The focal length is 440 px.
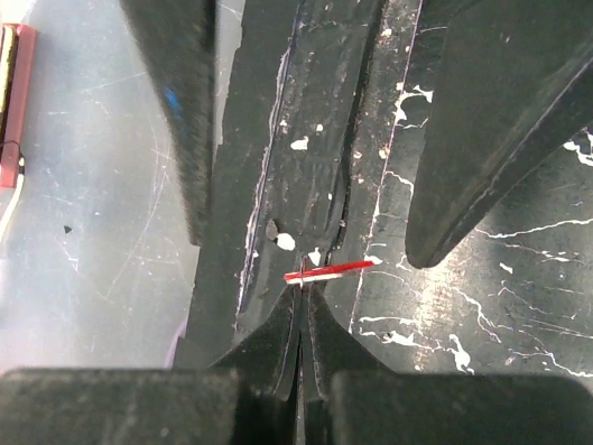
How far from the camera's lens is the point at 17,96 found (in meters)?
0.550

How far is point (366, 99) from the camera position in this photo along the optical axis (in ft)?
1.044

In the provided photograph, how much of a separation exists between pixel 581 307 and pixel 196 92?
0.803 ft

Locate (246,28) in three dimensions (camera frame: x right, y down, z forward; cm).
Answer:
(-4.2, -16.1, 37.1)

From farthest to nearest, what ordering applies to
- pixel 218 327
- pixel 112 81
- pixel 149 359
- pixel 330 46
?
1. pixel 112 81
2. pixel 149 359
3. pixel 218 327
4. pixel 330 46

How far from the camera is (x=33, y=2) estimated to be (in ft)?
1.856

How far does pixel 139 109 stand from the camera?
0.445m

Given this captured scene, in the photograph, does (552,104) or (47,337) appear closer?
(552,104)

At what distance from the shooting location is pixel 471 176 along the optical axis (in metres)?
0.108

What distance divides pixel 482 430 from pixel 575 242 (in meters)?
0.253

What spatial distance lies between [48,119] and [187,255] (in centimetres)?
28.8

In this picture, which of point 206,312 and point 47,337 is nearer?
point 206,312

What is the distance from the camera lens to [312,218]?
337 mm

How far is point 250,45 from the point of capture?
0.368m

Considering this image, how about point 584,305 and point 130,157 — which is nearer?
point 584,305

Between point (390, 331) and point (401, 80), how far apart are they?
17.1 centimetres

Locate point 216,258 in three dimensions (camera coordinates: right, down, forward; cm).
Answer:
(-6.9, 3.1, 38.3)

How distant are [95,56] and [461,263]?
1.443ft

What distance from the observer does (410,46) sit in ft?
0.971

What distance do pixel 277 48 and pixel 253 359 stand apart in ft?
1.032

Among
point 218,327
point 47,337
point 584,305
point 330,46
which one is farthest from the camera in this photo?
point 47,337

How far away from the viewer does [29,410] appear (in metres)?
0.031

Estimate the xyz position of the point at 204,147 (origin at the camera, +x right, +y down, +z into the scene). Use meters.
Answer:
(-0.019, -0.015, 0.092)
